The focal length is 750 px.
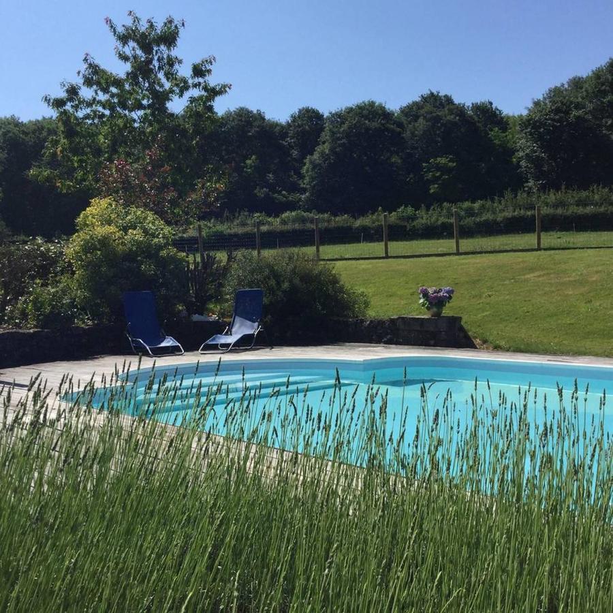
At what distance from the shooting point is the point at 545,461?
2.34 metres

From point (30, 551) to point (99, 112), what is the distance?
726 inches

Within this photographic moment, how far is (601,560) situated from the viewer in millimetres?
2016

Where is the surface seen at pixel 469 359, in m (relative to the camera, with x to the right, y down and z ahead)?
(2.10, 0.68, 9.65)

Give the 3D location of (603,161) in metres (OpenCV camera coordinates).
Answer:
(17.39, -8.50, 43.75)

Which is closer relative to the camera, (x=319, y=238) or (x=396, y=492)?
(x=396, y=492)

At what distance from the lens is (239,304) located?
11.4 metres

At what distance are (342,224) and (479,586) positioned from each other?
72.8 ft

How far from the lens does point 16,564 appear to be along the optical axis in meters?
1.86

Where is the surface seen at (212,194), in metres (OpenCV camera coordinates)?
(-2.44, -2.92, 19.52)

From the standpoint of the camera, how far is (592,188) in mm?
32031

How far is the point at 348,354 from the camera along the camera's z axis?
33.8 feet

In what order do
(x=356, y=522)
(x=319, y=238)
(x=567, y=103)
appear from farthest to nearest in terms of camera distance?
1. (x=567, y=103)
2. (x=319, y=238)
3. (x=356, y=522)

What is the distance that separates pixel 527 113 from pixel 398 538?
4808 centimetres

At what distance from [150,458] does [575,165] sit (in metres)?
45.7

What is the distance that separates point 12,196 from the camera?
39.5m

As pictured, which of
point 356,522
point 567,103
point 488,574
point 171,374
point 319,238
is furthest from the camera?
point 567,103

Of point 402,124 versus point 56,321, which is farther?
point 402,124

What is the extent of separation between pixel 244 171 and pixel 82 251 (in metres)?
41.2

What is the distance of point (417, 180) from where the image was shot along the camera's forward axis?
50.2 metres

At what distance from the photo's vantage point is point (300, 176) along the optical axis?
183 feet

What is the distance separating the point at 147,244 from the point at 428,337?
454 centimetres
